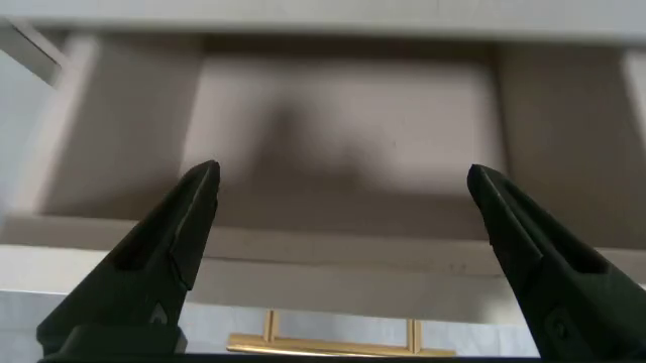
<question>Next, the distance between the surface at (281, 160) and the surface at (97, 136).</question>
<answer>Approximately 6.2 inches</answer>
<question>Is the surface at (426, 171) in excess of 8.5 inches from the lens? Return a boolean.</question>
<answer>True</answer>
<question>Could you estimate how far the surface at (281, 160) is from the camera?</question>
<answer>Approximately 13.1 inches</answer>
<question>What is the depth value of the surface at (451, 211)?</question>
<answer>Approximately 12.1 inches</answer>
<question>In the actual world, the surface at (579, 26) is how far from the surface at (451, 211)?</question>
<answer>Approximately 6.9 inches</answer>
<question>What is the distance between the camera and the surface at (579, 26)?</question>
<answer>Approximately 6.8 inches</answer>
